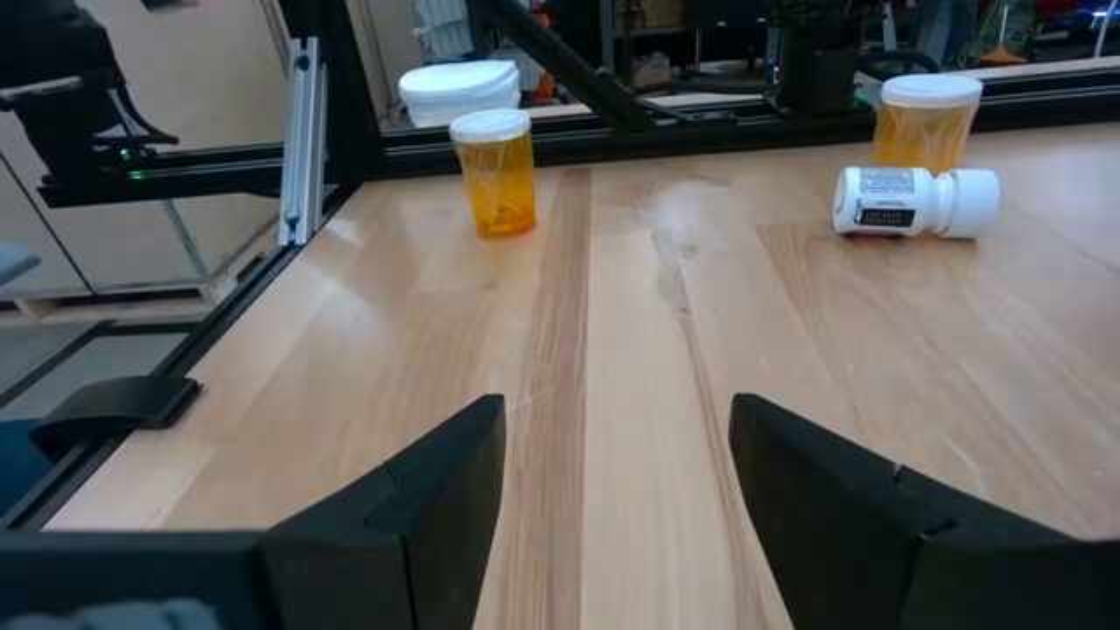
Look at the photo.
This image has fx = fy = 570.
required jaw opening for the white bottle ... 3.2 centimeters
